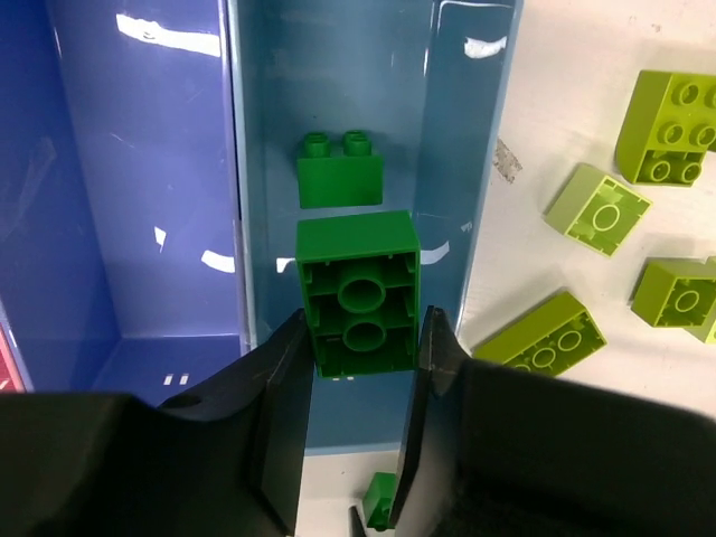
Question: What distance is the green brick located at (595, 212) from the robot's fingertips?
Answer: Around 0.135 m.

Question: Which way is the yellow-green lego located at (675, 295), left or right of the gripper jaws?
Answer: Right.

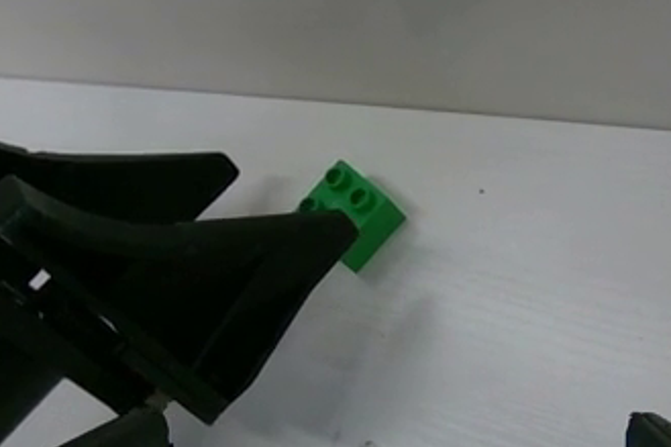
Question: What distance is the green lego located at (345, 190) from the robot's fingertips?
Answer: Around 0.193 m.

